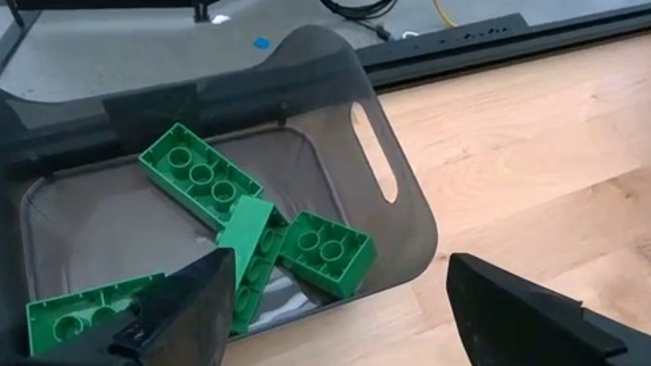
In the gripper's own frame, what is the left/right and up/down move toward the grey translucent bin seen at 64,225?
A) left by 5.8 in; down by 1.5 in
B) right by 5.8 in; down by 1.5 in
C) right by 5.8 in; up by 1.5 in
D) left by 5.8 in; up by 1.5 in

A

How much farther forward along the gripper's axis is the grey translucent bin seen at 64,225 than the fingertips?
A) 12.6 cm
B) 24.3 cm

A

